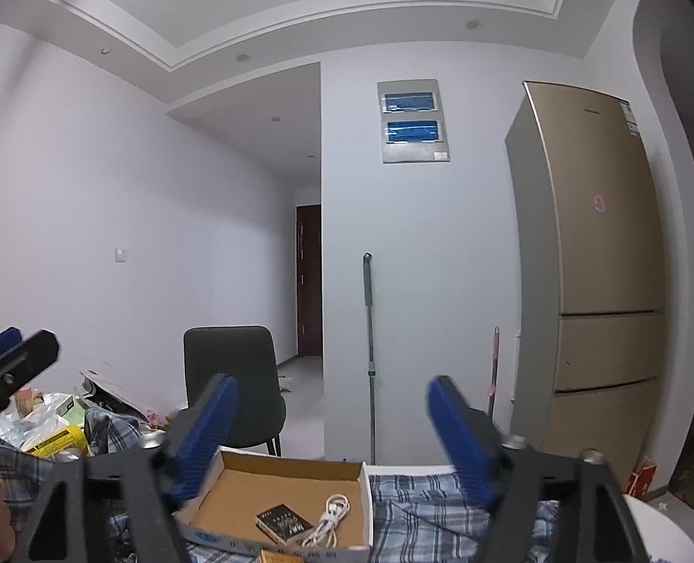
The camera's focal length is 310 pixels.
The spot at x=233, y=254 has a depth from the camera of two hundred ninety centimetres.
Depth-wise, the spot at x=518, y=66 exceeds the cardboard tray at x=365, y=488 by eighty-nine centimetres.
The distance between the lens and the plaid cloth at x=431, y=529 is thirty centimetres.
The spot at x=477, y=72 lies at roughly one hundred thirty-two centimetres from the camera.
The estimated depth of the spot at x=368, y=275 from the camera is one hundred forty-four centimetres.
